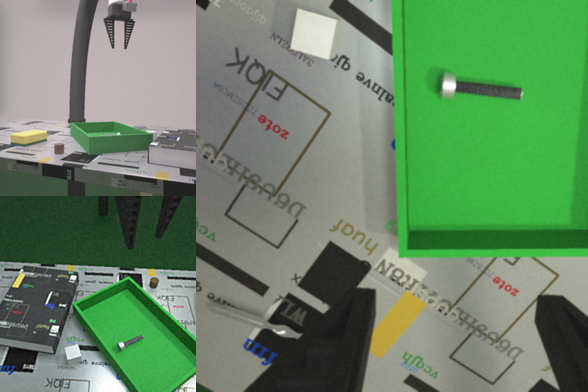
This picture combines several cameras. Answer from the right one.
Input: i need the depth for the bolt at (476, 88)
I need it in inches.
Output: The bolt at (476, 88) is at a depth of 14.0 inches.
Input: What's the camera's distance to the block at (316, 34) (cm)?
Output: From the lens, the block at (316, 34) is about 34.3 centimeters away.
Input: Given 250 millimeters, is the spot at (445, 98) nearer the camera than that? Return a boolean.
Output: False
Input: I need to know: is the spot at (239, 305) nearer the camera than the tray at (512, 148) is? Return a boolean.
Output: False
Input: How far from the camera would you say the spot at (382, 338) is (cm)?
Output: From where the picture was taken, the spot at (382, 338) is about 45.1 centimeters away.
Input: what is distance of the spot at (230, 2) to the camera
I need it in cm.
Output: The camera sees the spot at (230, 2) at a depth of 36.6 centimeters.
